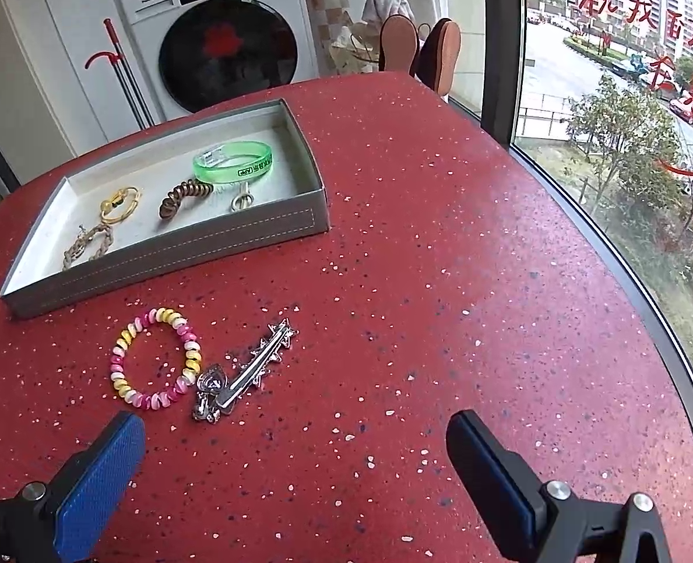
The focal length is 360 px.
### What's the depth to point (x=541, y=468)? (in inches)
5.5 inches

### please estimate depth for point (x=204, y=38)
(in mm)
955 millimeters

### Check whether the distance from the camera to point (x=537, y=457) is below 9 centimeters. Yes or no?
No

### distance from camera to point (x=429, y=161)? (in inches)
12.3 inches

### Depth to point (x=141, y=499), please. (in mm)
137 millimeters

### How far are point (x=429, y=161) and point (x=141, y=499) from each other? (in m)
0.335 meters

